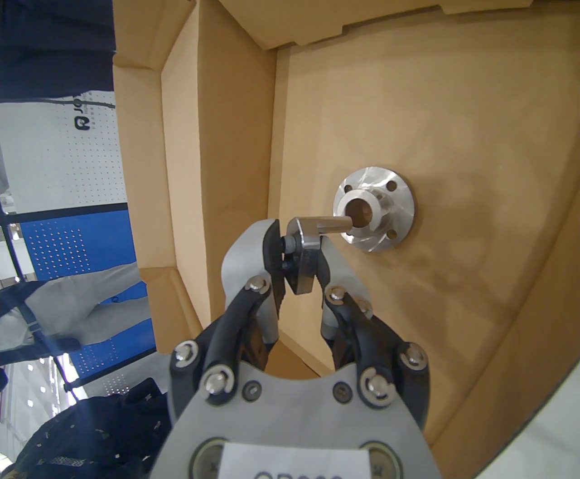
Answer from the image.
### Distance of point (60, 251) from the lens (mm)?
1545 millimeters

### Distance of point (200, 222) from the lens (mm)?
190 millimeters

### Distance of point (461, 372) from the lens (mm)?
123 millimeters

